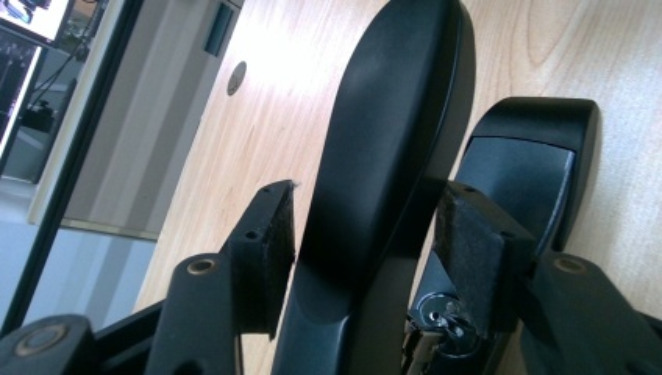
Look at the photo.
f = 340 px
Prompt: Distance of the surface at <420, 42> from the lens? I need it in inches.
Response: 3.2 in

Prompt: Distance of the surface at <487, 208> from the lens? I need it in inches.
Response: 3.2 in

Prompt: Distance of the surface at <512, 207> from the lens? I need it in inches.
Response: 5.5 in

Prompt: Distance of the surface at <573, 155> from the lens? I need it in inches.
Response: 5.1 in

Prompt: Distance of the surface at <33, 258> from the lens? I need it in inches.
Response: 35.0 in

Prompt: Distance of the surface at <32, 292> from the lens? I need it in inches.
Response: 35.3 in

